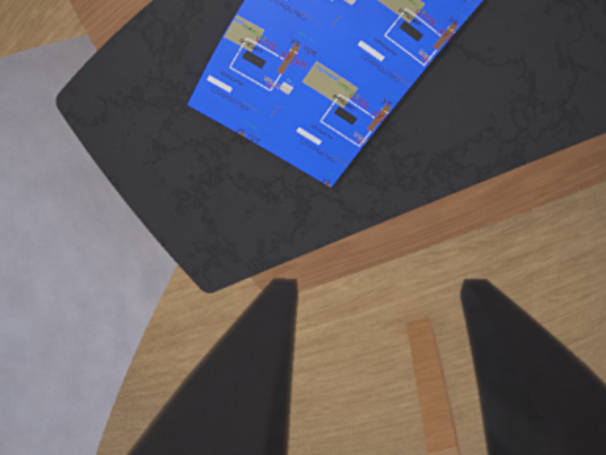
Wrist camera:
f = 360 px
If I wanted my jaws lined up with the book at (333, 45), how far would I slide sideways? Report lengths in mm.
Left: 15 mm.

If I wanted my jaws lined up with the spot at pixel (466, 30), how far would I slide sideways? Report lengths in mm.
Right: 104 mm.

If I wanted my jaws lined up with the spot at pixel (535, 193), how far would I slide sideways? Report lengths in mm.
Right: 216 mm.

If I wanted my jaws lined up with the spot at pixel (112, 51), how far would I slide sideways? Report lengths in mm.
Left: 236 mm.

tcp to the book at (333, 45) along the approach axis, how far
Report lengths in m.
0.258 m.

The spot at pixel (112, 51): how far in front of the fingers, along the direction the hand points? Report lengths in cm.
27.2 cm.

